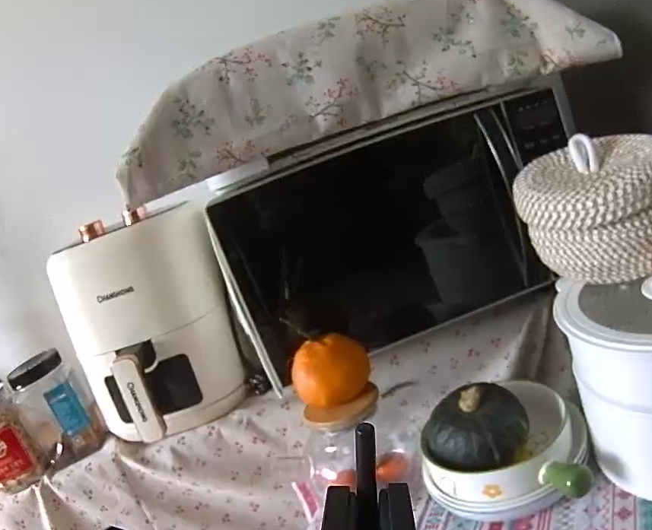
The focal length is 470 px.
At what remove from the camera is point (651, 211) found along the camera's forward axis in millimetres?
424

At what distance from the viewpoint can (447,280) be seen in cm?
69.4

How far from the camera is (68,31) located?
0.895m

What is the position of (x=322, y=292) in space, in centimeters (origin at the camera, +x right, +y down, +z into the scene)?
(-0.5, 3.3, 67.2)

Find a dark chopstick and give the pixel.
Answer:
(365, 468)

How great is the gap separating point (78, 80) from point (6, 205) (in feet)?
0.874

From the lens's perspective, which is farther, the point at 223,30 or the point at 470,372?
the point at 223,30

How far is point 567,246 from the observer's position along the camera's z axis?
0.478 metres

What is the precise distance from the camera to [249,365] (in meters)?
0.799

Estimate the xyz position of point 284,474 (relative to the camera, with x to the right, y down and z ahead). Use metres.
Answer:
(-0.061, 0.293, 0.749)

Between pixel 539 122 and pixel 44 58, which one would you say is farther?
pixel 44 58

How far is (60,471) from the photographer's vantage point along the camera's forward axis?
724mm

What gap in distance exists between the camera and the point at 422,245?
0.680 m

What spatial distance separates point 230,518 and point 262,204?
0.460 m

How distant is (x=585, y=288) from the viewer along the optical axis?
494 millimetres

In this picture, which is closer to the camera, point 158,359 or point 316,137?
point 316,137

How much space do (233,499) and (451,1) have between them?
28.65 inches

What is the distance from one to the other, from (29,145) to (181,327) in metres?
0.513
